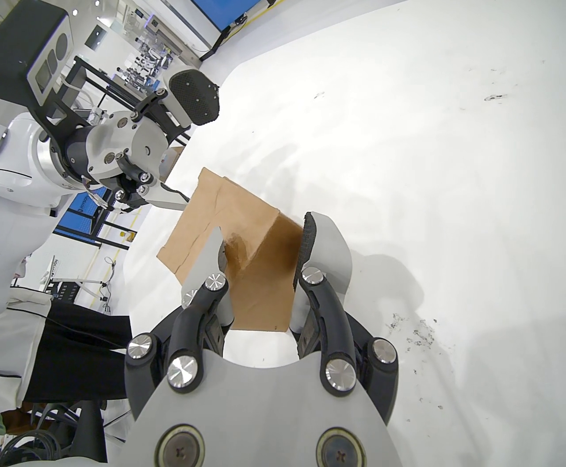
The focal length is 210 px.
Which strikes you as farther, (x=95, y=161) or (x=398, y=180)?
(x=95, y=161)

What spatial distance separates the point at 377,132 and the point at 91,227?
1.572 meters

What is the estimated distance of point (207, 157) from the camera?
1.389 feet

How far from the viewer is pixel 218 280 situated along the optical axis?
0.086 meters

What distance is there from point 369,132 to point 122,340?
113.4cm

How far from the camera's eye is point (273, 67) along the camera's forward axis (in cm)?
37.1

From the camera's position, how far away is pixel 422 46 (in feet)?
0.580

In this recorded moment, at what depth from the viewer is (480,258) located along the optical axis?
109 millimetres

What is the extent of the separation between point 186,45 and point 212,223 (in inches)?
188.89

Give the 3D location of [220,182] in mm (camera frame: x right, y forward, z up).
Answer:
(-32, 148, 35)

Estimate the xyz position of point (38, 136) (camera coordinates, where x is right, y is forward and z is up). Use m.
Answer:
(-0.224, 0.203, 0.099)

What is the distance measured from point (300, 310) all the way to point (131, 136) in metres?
0.207

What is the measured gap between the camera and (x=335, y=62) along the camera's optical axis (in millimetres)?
255

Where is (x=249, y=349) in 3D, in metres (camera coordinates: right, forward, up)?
(-0.015, 0.196, -0.104)

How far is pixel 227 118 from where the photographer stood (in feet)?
1.392

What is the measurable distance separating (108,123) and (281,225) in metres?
0.209

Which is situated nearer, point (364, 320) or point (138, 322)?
point (364, 320)

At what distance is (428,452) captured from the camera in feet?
0.317

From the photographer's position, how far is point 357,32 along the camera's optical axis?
0.809 ft

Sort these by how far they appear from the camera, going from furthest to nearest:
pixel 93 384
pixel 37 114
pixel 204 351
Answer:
1. pixel 93 384
2. pixel 37 114
3. pixel 204 351

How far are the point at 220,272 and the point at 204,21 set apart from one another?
15.542 feet

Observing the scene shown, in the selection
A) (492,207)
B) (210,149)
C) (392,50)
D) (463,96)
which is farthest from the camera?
(210,149)
